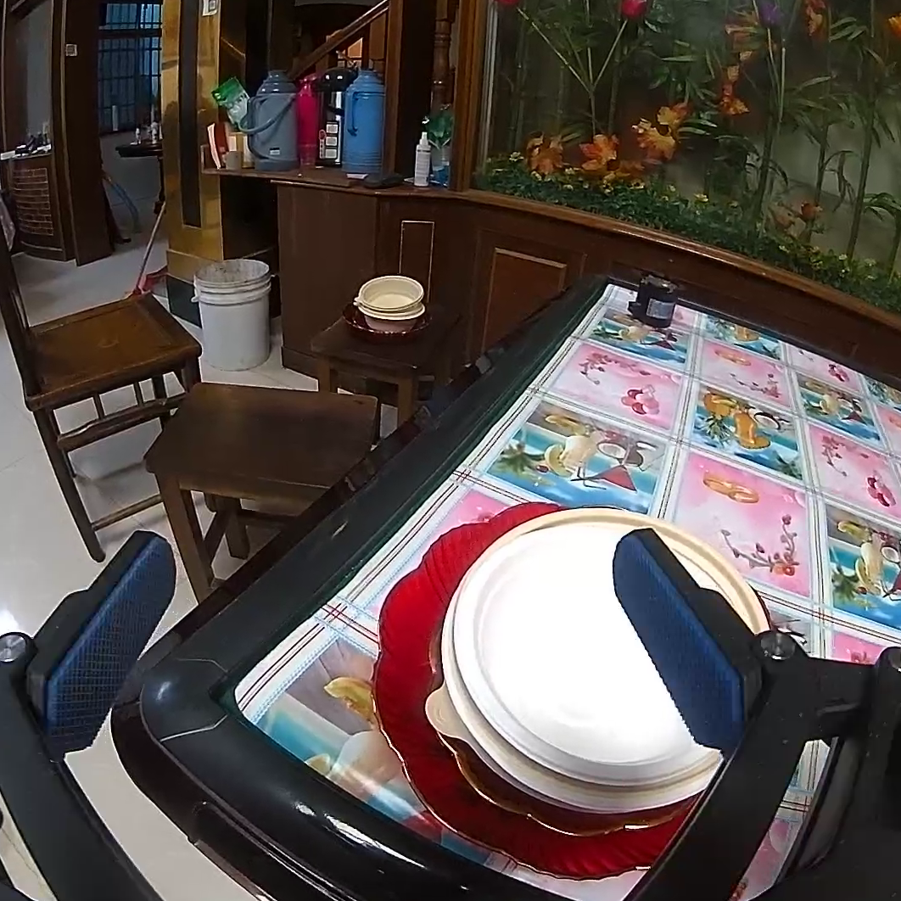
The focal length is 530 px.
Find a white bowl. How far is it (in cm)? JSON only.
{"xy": [383, 293], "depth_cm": 118.1}
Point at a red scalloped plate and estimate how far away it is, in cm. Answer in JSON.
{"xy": [406, 677], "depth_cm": 18.4}
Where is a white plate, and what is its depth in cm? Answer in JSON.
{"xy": [552, 662], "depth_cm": 17.4}
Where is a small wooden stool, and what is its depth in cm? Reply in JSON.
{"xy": [237, 443], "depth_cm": 84.1}
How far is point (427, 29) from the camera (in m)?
1.43
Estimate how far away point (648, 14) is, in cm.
103.5
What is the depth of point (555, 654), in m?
0.18
